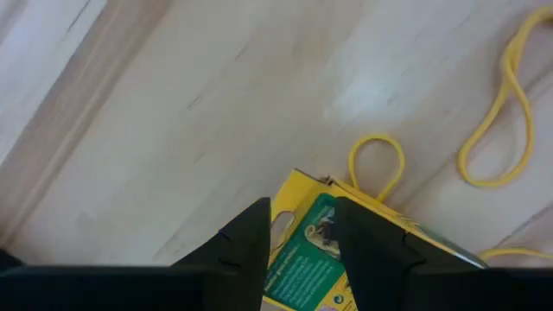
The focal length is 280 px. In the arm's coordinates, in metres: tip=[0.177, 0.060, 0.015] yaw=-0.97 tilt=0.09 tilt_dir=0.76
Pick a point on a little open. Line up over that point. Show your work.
Little open: pixel (302, 210)
Spot straight below the gripper: (303, 199)
Gap right in the picture ≈ -0.001 m
Gap up in the picture ≈ -0.004 m
Picture right, in the arm's axes = (cos(yaw), sin(yaw)) = (cos(-0.97), sin(-0.97)) = (0.565, -0.825)
Picture up, in the arm's axes = (-sin(yaw), cos(yaw)) = (0.825, 0.565)
Move = gap right × picture right + gap up × picture up = -0.001 × (0.565, -0.825) + (-0.004) × (0.825, 0.565) = (-0.004, -0.001) m
Target = tip + move = (0.177, 0.060) + (-0.004, -0.001) = (0.173, 0.059) m
Distance to move = √((-0.004)² + (-0.001)²) = 0.004 m
Lined up already (within 0.02 m)? 0.004 < 0.02, so yes
